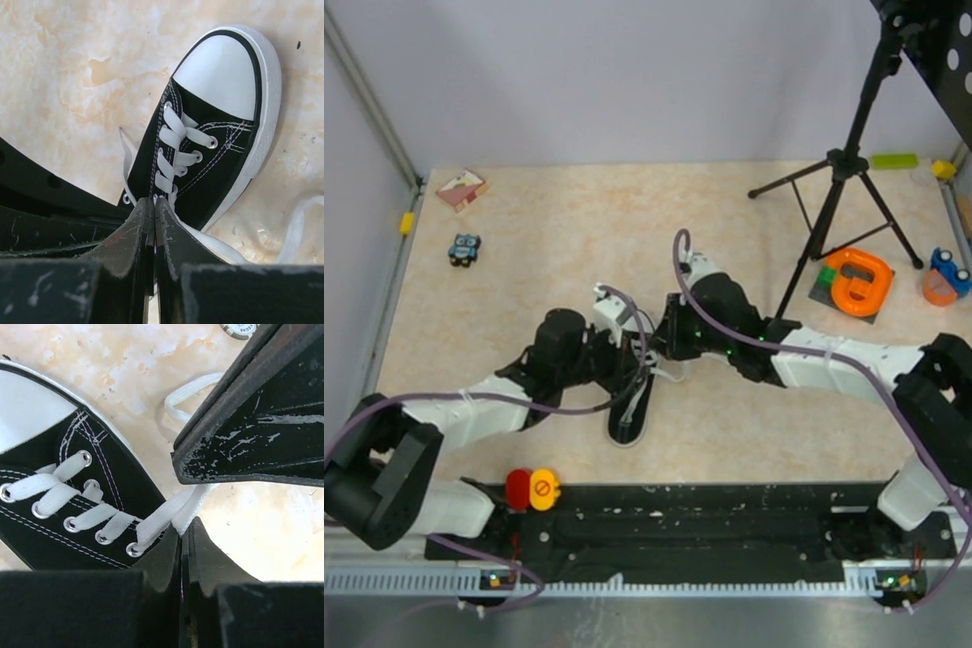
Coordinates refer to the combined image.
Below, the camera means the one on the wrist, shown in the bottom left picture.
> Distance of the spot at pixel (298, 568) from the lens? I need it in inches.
9.2 in from the camera.
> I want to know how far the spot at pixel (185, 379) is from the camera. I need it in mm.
It's roughly 229 mm from the lens.
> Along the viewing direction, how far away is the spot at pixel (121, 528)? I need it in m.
About 0.148 m from the camera.
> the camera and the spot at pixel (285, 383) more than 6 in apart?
no
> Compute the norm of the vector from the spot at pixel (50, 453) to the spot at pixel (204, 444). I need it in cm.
Around 9.8 cm, point to point.
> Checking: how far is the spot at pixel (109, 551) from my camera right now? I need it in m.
Close to 0.156 m.
